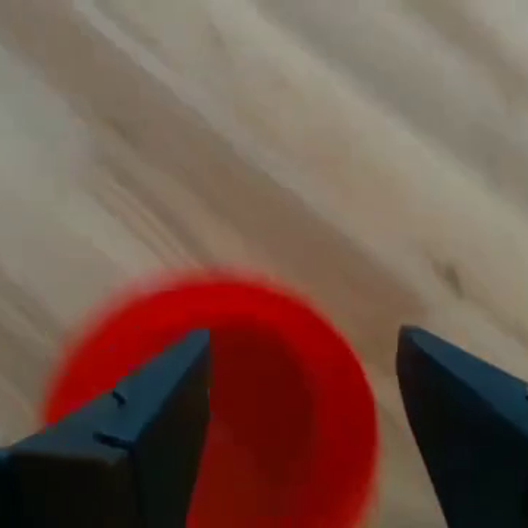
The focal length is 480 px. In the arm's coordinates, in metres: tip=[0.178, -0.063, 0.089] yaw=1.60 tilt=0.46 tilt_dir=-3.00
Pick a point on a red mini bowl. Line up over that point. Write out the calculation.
Red mini bowl: at (291, 445)
Going straight down, the gripper lands at: (302, 333)
Offset right in the image ≈ -0.005 m
Offset up in the image ≈ -0.048 m
Image right, in the arm's axes = (cos(yaw), sin(yaw)) = (cos(1.60), sin(1.60)) = (-0.029, 1.000)
Image up, in the arm's axes = (-sin(yaw), cos(yaw)) = (-1.000, -0.029)
Move = offset right · image right + offset up · image up = -0.005 · (-0.029, 1.000) + (-0.048) · (-1.000, -0.029) = (0.048, -0.004) m
Goal = tip + move = (0.178, -0.063) + (0.048, -0.004) = (0.226, -0.067) m
Length of the move = √(0.048² + (-0.004)²) = 0.048 m
Lined up before moving (within 0.02 m)? 0.048 ≥ 0.02, so no
